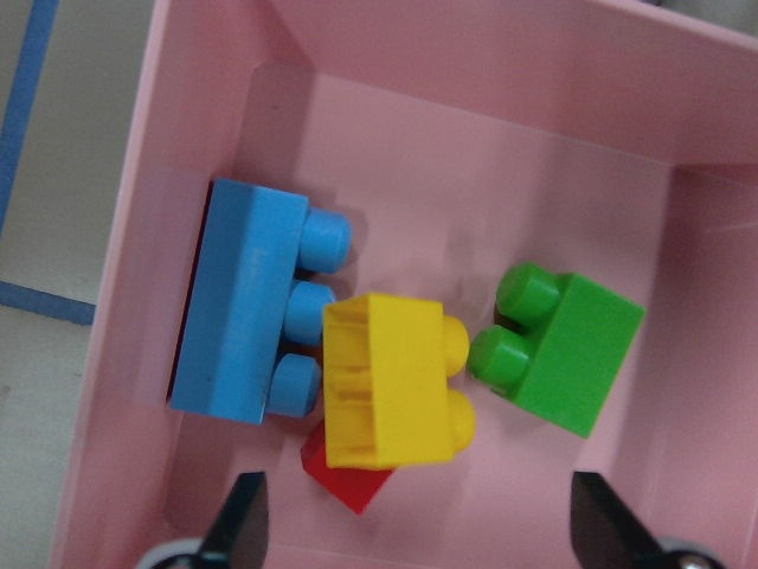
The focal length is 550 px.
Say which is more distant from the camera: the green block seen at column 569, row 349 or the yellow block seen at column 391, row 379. The green block
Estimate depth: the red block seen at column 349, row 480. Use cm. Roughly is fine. 23 centimeters
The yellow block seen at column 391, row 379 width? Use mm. 43 millimeters
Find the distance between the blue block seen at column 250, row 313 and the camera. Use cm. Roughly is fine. 22 centimeters
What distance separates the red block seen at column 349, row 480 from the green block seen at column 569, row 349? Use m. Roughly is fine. 0.11 meters
